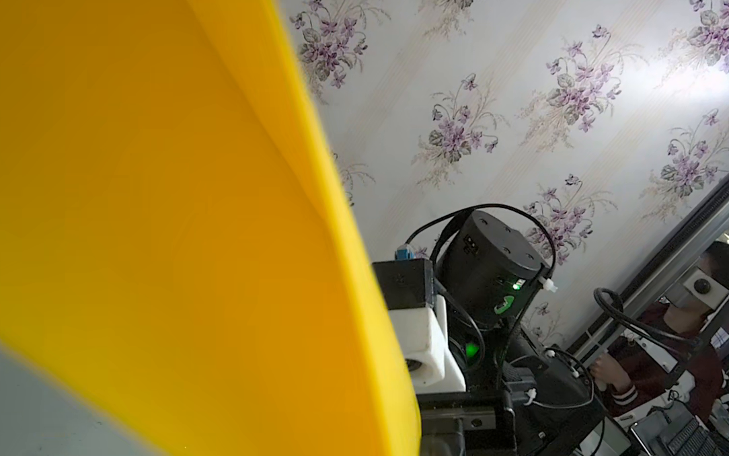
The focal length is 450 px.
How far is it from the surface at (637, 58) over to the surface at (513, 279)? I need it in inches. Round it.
20 inches
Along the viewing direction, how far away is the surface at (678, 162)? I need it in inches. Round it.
25 inches
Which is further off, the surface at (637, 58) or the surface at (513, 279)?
The surface at (637, 58)
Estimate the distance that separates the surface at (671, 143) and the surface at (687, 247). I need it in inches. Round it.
6 inches
